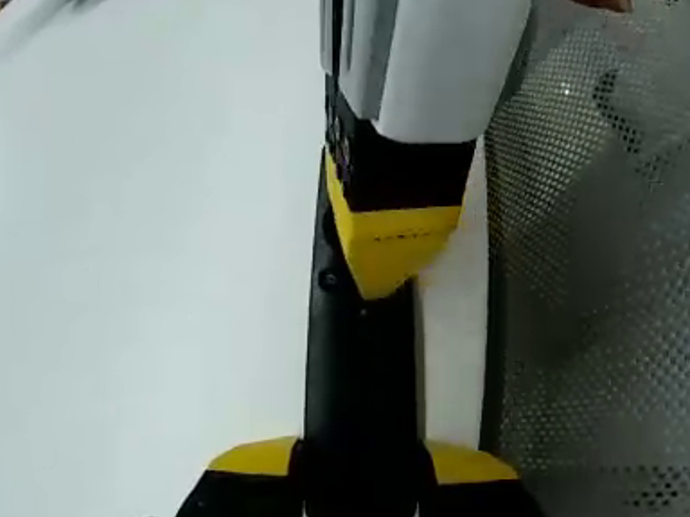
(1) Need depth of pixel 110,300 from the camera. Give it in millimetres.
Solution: Approximately 153 mm
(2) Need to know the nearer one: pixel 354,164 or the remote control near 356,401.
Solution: Pixel 354,164
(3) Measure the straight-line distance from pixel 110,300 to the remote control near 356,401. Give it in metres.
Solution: Approximately 0.121 m
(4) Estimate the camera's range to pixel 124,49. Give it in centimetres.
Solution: Approximately 24.8 cm
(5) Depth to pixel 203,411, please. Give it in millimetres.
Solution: Approximately 132 mm
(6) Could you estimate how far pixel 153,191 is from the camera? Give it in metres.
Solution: Approximately 0.177 m
